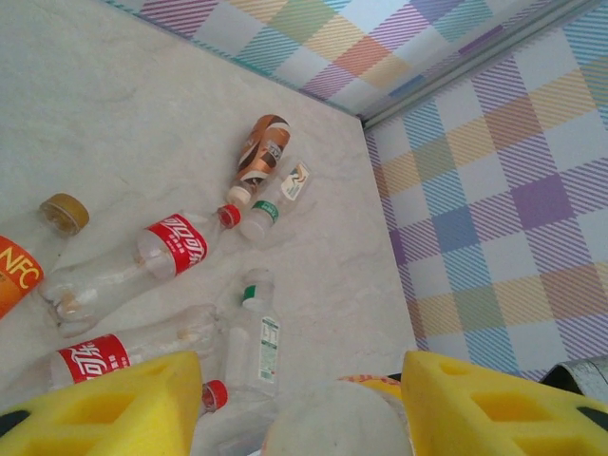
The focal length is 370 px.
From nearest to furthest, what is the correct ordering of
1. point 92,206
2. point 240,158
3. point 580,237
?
1. point 92,206
2. point 240,158
3. point 580,237

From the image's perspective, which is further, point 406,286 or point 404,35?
point 406,286

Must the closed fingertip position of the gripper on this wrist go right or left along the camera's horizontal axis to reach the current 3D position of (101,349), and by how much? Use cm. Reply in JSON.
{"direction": "left", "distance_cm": 17.2}

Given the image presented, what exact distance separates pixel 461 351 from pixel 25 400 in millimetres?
775

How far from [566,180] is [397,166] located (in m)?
0.359

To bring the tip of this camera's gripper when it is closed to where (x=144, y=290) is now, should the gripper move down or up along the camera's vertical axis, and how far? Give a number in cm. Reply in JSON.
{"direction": "down", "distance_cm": 2.9}

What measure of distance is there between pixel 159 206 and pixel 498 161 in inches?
26.70

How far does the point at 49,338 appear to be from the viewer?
34.2 cm

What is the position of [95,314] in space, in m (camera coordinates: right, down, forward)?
(-0.185, 0.078, 0.336)

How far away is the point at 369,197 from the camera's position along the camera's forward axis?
0.845m

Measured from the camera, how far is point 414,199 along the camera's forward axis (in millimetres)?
900

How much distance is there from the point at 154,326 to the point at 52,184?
0.183 metres

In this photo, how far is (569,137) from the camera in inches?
27.25

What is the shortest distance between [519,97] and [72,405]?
35.30 inches

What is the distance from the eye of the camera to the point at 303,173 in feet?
1.955

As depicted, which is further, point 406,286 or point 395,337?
point 406,286

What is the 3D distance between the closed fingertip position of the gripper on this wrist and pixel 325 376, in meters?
0.522

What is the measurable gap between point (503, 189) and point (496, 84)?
8.94 inches

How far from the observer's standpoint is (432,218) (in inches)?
34.12

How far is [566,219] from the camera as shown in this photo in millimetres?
689

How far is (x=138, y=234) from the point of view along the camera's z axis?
400 millimetres

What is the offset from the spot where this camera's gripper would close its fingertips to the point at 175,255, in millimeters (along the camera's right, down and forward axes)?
(-131, -8, 300)

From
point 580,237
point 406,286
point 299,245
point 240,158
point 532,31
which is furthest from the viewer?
point 406,286

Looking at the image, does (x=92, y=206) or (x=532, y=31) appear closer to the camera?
(x=92, y=206)

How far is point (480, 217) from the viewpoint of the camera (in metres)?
0.795

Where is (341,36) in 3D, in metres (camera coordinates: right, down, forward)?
(0.079, -0.354, 0.680)

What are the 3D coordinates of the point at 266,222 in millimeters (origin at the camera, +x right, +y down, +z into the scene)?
(-45, -9, 524)
